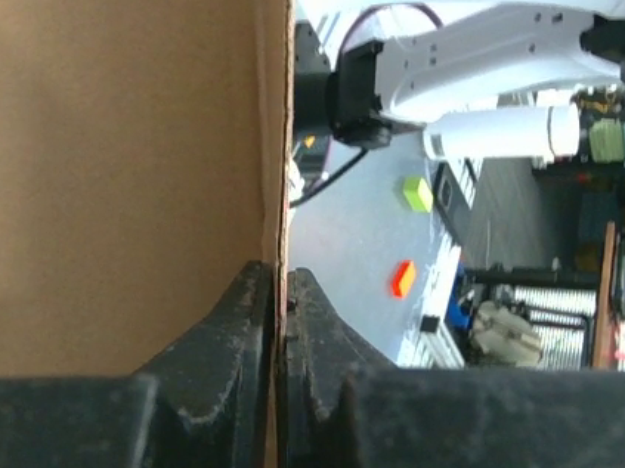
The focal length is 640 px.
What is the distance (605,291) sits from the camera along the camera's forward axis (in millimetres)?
2999

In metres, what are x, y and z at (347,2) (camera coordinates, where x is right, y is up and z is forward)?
(0.017, 0.115, 0.309)

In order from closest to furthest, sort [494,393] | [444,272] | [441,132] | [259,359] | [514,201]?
[494,393] → [259,359] → [441,132] → [444,272] → [514,201]

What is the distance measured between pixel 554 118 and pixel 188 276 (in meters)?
0.804

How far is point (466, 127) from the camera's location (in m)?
0.927

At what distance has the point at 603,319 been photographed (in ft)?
9.918

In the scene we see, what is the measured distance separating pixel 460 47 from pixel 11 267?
37.2 cm

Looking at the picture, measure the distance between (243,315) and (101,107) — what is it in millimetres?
76

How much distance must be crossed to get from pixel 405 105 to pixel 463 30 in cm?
7.6

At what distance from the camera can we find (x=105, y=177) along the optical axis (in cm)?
15.2

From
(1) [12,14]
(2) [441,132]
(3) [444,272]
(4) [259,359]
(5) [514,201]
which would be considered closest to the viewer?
(4) [259,359]

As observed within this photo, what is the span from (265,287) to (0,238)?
71mm

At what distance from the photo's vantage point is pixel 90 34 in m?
0.151

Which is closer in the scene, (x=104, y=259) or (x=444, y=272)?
(x=104, y=259)

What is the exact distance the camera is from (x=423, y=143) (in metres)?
0.958

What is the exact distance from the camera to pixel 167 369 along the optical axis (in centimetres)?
8.2

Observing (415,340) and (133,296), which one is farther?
(415,340)

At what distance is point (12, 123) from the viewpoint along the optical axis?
0.147 meters

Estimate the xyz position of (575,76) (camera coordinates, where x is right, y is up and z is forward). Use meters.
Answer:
(0.158, 0.096, 0.386)

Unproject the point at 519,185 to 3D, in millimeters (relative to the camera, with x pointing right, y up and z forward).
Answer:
(1497, 359, 4693)

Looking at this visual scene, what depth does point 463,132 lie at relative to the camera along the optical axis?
0.929 m

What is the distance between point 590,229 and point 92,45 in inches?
246.45

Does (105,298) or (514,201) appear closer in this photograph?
(105,298)
